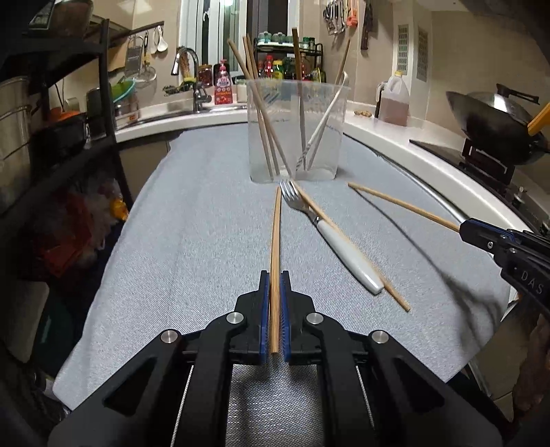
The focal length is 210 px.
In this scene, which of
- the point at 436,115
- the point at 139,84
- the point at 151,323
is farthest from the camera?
the point at 139,84

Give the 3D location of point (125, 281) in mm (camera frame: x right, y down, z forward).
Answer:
(-140, 54, 154)

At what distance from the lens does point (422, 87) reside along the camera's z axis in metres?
0.661

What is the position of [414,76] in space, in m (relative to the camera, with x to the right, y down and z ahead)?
(0.635, -0.671, 0.627)

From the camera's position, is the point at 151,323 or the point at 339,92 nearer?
the point at 151,323

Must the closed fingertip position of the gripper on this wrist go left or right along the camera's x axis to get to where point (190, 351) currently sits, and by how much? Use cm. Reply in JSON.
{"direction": "left", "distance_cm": 3.1}

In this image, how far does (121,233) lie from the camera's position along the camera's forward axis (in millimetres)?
223

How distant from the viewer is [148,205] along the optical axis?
0.264 m

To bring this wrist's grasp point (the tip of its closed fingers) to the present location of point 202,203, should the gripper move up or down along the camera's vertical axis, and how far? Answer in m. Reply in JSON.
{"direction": "up", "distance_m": 0.060}

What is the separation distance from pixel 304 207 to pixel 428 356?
21.2 cm

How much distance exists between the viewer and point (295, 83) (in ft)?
0.770

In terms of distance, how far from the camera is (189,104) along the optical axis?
1052mm

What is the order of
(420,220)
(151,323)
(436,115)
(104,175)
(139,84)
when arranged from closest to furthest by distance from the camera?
(151,323) → (420,220) → (104,175) → (436,115) → (139,84)

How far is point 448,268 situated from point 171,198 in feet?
1.206

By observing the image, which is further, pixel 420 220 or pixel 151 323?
pixel 420 220

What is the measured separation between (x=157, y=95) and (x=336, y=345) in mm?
1422

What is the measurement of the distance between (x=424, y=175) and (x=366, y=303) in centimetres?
30.7

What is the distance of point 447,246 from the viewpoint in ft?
0.656

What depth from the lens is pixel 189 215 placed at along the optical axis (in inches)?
9.57

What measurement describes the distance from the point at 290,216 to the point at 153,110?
128.5 cm

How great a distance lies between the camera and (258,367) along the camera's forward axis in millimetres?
111

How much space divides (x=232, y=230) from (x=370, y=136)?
1.432 ft

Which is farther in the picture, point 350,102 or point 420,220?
point 350,102

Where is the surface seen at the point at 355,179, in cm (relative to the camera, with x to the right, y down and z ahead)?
(13.7, -7.5, 33.6)

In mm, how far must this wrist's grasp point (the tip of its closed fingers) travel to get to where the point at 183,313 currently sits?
77

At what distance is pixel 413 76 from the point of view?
2.055 ft

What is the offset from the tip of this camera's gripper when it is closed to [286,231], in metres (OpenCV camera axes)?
(0.012, -0.026, 0.092)
